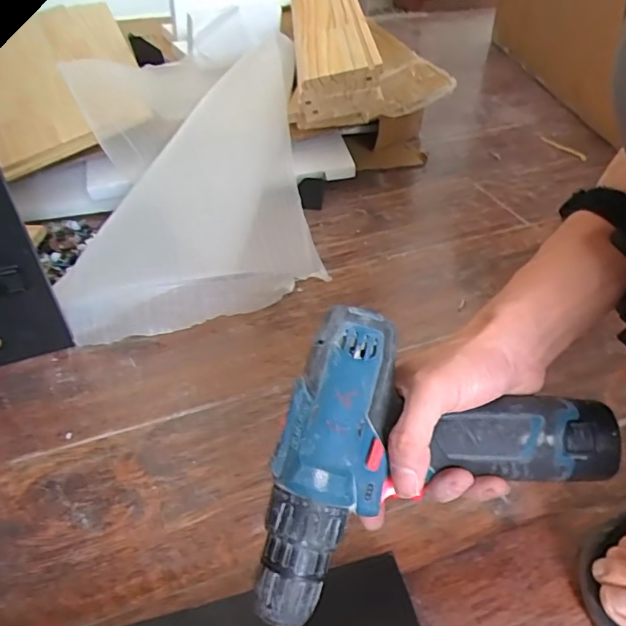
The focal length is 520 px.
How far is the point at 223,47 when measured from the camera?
0.91m

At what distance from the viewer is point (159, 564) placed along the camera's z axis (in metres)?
0.40

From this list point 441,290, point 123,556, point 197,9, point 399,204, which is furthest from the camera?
point 197,9

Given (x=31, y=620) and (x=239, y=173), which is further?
(x=239, y=173)

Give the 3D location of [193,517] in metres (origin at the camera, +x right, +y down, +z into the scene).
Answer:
(-0.099, 0.170, 0.430)

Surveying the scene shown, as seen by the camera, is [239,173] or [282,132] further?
[282,132]

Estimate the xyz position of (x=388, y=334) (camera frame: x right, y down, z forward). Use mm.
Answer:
(45, 13, 309)

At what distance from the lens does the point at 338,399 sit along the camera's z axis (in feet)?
0.96

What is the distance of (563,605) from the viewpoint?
0.38 metres

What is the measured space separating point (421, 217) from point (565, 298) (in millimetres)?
494

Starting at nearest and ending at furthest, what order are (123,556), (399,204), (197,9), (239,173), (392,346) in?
(392,346), (123,556), (239,173), (399,204), (197,9)

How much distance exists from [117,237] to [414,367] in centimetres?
47.4

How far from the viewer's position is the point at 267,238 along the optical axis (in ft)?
2.20

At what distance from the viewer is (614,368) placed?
0.55m

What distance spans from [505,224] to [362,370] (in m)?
0.56

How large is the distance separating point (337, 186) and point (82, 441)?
538 millimetres

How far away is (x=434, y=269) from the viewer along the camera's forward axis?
68.5cm

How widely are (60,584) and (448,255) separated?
571 millimetres

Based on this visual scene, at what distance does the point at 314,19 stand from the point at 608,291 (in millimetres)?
728

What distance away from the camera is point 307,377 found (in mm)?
308

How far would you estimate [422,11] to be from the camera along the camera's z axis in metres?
1.78

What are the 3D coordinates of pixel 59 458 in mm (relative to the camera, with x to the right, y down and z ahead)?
(-230, 132, 469)

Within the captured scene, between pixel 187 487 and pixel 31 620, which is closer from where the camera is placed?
pixel 31 620
